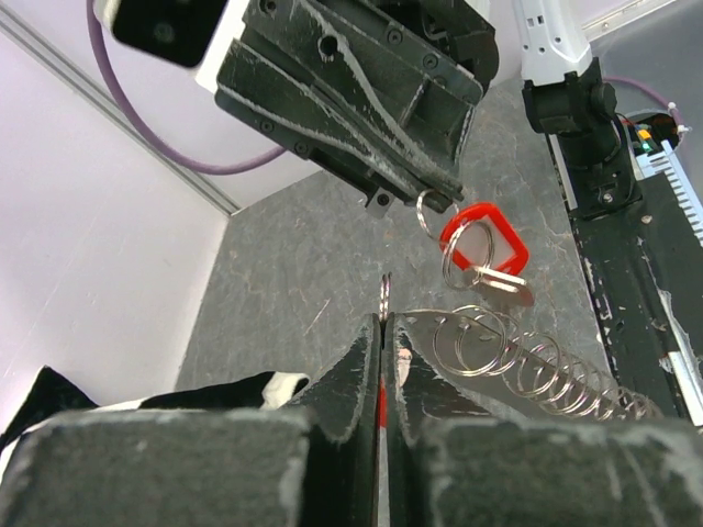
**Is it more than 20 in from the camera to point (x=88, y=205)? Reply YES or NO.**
YES

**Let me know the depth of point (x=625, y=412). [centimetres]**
about 41.0 cm

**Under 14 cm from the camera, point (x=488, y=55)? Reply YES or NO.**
NO

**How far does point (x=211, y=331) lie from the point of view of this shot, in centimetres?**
about 89.4 cm

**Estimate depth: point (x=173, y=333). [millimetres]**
about 933 mm

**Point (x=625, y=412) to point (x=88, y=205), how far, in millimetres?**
about 885 mm

